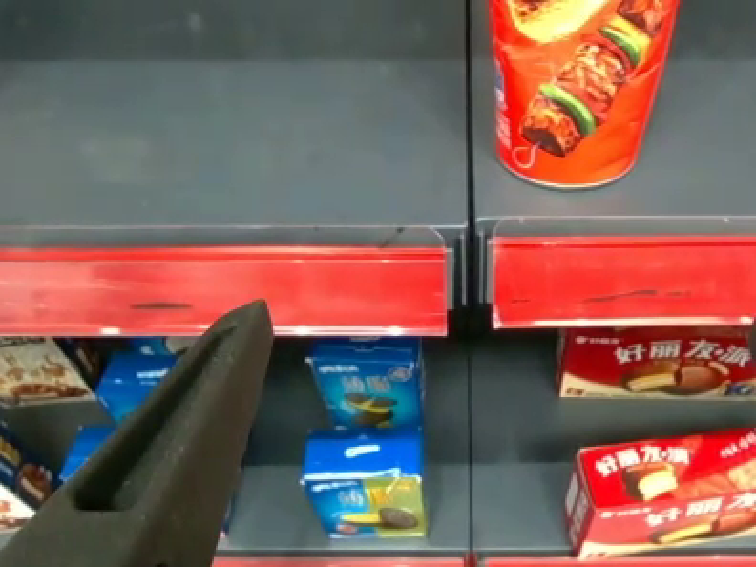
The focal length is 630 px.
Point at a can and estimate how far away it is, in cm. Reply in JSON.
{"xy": [577, 48], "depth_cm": 25.8}
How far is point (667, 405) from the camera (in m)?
0.664
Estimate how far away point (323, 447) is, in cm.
52.2
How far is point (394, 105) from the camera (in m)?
0.346
